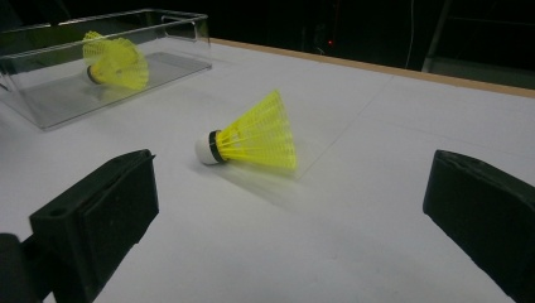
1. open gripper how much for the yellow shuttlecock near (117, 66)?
Roughly 5.2 cm
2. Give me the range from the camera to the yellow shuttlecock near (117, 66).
Roughly 31.8 cm
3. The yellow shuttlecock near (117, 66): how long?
Roughly 7.3 cm
